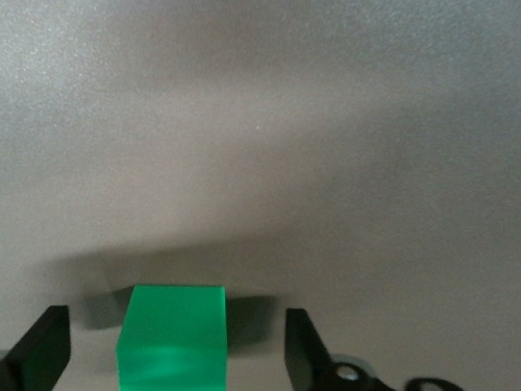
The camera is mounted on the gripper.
Operator: Euclidean distance, fingertips → the green cube seen at (174,361)? Reply in plain English.
Robot: From the end effector fingertips to the green cube seen at (174,361) it is 0.042 m.
